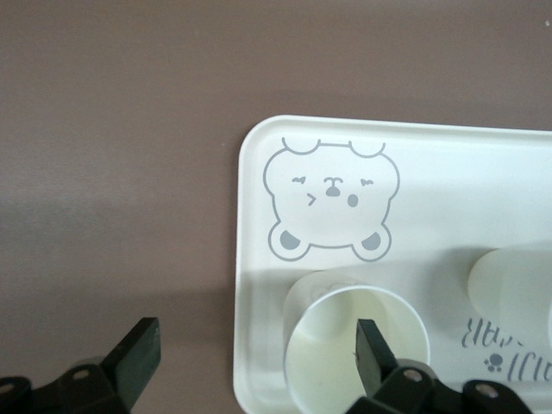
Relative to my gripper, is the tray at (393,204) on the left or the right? right
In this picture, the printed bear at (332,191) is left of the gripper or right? right
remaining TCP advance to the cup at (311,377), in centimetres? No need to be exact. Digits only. 4
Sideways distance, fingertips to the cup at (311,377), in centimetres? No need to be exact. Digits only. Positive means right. 3
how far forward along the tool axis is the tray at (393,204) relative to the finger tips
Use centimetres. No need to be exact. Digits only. 10
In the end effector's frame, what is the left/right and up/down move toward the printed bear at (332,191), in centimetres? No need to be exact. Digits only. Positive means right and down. 5, -7
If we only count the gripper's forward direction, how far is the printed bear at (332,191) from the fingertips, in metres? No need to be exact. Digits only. 0.09
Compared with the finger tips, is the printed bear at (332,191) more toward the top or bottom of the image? top
